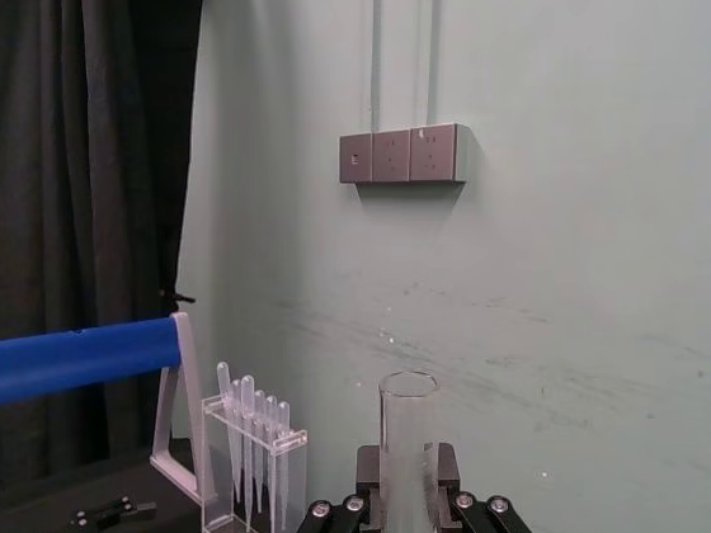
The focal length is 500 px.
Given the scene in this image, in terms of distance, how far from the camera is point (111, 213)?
98.2cm

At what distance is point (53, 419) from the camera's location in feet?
3.653

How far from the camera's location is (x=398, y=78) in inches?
35.97

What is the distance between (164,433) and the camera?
84.3 centimetres

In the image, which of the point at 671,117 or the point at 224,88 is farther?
the point at 224,88

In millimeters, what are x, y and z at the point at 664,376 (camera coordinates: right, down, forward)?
(394, 140, 613)

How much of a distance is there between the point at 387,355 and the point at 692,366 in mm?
518

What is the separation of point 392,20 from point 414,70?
0.111 m

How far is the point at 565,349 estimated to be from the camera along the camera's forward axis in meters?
0.708

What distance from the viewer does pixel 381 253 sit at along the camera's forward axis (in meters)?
0.968

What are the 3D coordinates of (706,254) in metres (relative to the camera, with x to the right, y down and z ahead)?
(0.420, -0.015, 0.577)

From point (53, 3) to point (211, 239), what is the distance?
25.29 inches

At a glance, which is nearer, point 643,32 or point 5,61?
point 643,32

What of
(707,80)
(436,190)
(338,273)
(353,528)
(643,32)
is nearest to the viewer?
(353,528)

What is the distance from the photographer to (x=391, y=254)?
949mm

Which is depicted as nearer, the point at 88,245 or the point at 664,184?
the point at 664,184

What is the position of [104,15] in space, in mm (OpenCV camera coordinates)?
(-505, -506, 1041)

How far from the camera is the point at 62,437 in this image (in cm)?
111.7

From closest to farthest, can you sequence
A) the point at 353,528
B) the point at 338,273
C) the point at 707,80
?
the point at 353,528 → the point at 707,80 → the point at 338,273

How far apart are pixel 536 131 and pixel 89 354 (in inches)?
27.25

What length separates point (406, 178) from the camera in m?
0.882

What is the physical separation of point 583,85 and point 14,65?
43.98 inches

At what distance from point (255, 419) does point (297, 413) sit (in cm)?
60.9
